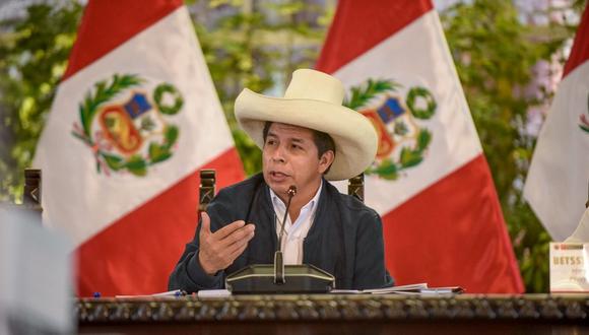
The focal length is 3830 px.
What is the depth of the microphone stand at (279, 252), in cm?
893.6
